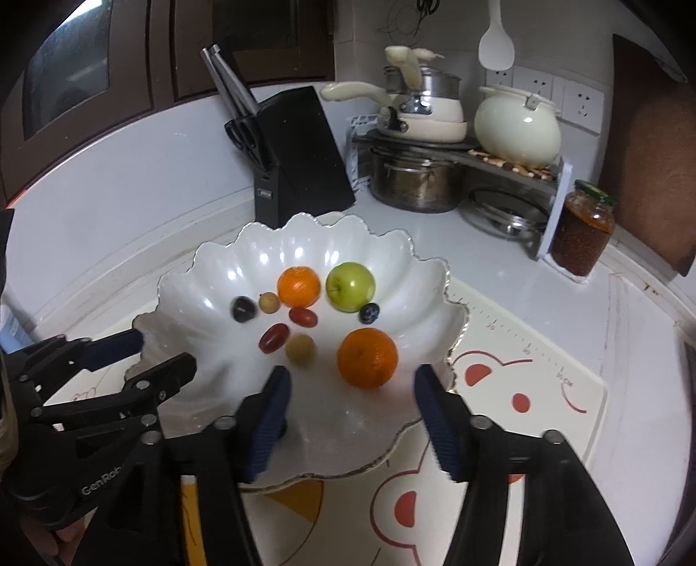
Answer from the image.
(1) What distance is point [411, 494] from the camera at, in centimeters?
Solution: ~15.1 cm
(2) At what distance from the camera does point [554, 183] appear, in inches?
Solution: ~11.7 in
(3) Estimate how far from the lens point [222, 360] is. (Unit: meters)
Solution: ~0.232 m
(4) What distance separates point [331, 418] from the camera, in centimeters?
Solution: ~19.0 cm
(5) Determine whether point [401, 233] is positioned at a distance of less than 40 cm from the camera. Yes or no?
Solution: Yes
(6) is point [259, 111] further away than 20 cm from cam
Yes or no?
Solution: Yes
